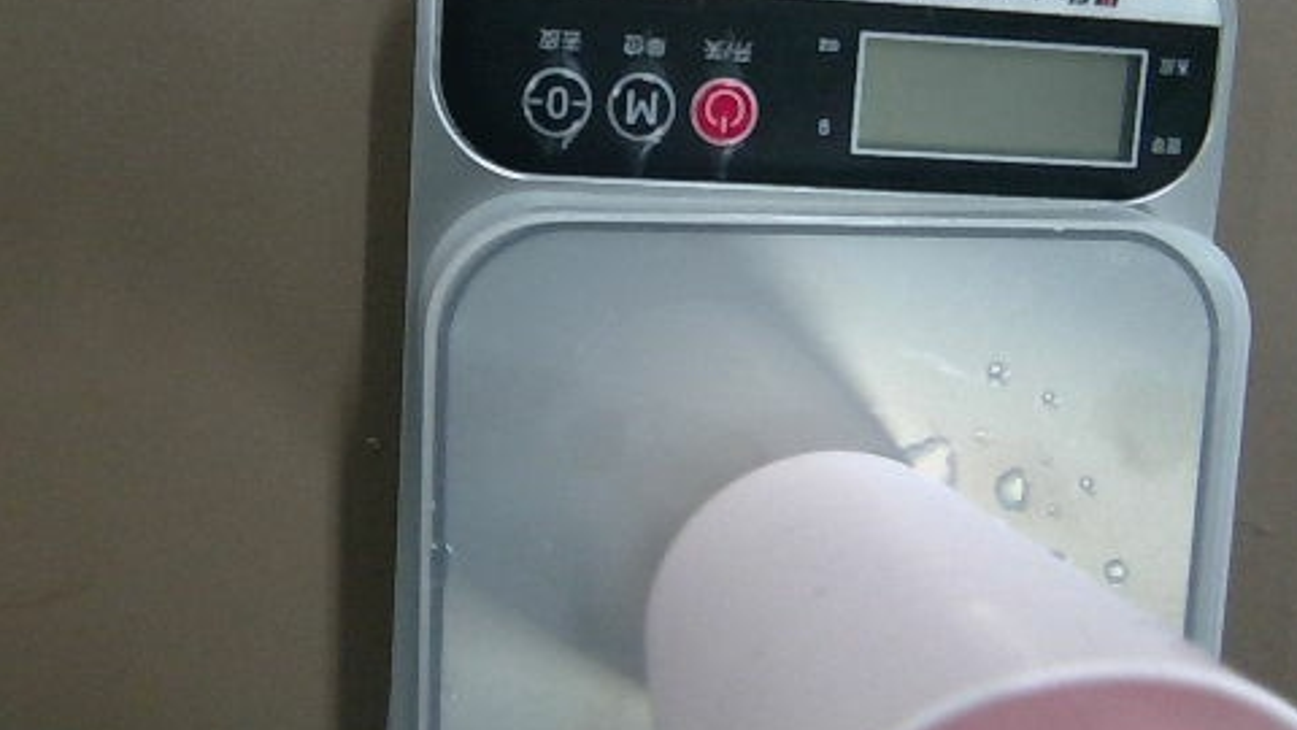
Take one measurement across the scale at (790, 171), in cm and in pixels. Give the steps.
Actual span ~ 14.6 cm
Edge pixels: (405, 355), (1242, 387)
Apparent span = sqrt((1242 - 405)**2 + (387 - 355)**2) = 838 px
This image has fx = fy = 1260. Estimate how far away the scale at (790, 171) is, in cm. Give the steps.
Depth = focal length * actual span / apparent span = 1260 * 14.6 / 838 = 22.0 cm
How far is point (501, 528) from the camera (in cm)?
20.8
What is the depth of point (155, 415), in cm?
23.0
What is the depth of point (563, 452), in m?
0.208
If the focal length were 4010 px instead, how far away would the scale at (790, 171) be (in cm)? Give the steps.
Depth = focal length * actual span / apparent span = 4010 * 14.6 / 838 = 69.9 cm
